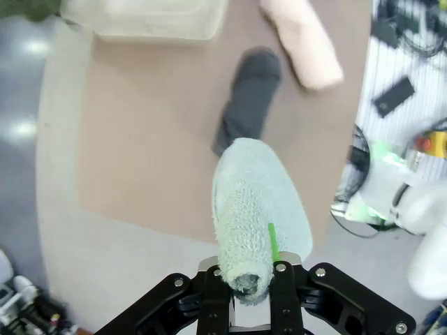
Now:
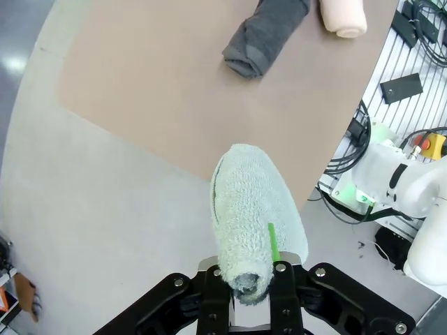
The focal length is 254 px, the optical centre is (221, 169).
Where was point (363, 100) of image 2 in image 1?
[357, 124]
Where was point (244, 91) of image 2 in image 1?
hidden
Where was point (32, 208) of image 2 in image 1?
[80, 269]
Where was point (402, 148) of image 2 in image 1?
[404, 156]
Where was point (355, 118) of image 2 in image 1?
[352, 145]
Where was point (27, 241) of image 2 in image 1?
[83, 299]
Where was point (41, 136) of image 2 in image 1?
[71, 204]
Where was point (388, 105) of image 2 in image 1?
[383, 119]
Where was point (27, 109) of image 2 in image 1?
[50, 183]
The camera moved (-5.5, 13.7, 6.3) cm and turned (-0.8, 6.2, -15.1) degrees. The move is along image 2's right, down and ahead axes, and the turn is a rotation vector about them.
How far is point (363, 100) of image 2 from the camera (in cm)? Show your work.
Same point in image 1: (357, 124)
Lens distortion: too large to triangulate
Depth by eye ≈ 57.3 cm
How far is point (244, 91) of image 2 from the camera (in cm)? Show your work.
Same point in image 1: hidden, so can't triangulate
Depth by eye ≈ 45.0 cm
